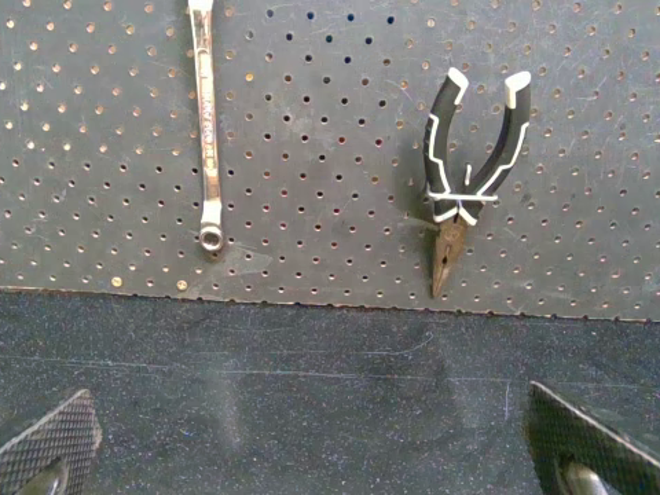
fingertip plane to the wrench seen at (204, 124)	24 cm
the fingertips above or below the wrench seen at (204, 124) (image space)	below
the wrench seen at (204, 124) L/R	left
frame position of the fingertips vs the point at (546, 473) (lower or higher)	higher
